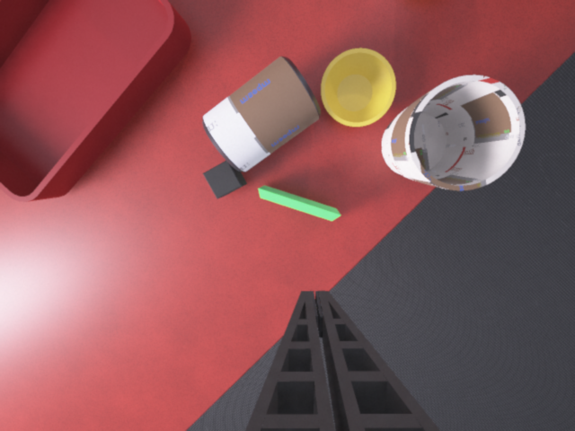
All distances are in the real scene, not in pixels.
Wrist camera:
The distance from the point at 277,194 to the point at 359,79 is 16.6 cm.
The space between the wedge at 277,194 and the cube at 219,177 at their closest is 2.1 cm.
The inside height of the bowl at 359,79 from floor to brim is 2.2 cm.
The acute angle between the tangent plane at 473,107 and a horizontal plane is 87°.
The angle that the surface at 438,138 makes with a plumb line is 90°.
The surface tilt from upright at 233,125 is 85°.
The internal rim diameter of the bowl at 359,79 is 7.3 cm.
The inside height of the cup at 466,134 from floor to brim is 10.9 cm.
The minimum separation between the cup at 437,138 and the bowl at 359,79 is 1.2 cm.
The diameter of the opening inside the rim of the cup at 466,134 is 8.4 cm.
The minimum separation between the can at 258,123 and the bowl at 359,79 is 0.9 cm.
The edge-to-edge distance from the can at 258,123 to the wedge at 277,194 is 2.4 cm.
